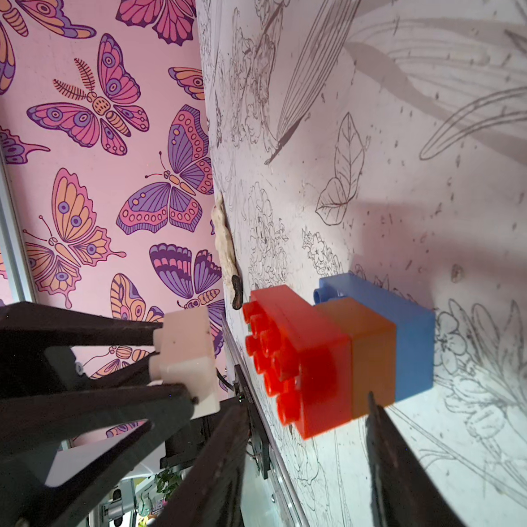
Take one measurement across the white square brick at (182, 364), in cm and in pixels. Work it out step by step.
Actual span ≈ 2.6 cm
Edges: (149, 370), (215, 359)
Span in pixels = √((215 - 149)² + (370 - 359)²) = 67 px
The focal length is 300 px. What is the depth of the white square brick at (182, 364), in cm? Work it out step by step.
Distance = focal length · actual span / span in pixels = 300 · 2.6 / 67 = 11.6 cm
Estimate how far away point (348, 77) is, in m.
0.151
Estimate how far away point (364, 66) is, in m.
0.139
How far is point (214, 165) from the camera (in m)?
0.595
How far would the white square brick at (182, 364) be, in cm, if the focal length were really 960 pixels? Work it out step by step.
Distance = focal length · actual span / span in pixels = 960 · 2.6 / 67 = 37.3 cm
